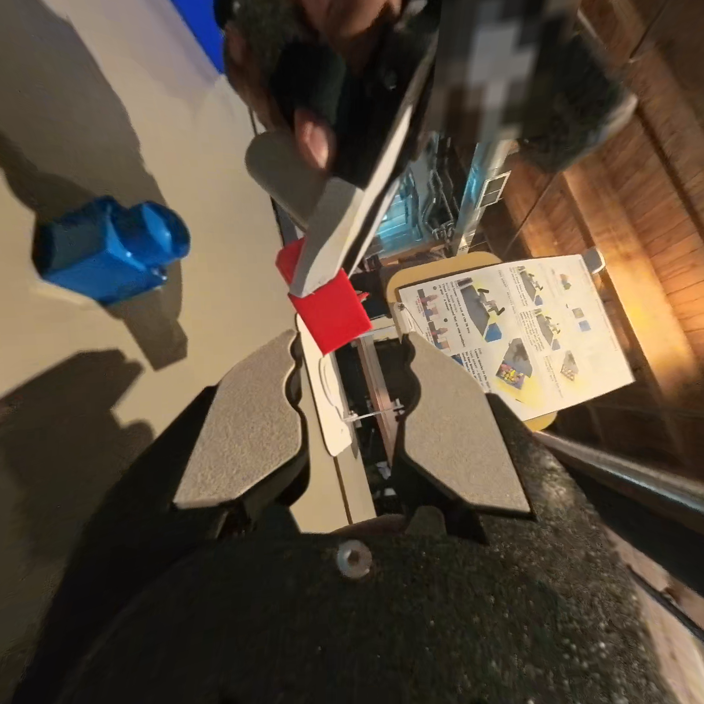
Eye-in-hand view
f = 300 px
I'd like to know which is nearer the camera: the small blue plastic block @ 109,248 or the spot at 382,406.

The small blue plastic block @ 109,248

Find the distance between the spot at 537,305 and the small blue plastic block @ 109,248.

24.7 inches

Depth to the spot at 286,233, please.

21.3 inches

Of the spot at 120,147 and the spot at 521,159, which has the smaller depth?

The spot at 120,147

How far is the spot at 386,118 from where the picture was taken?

4.4 inches

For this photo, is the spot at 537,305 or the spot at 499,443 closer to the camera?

The spot at 499,443

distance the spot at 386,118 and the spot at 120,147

7.9 inches

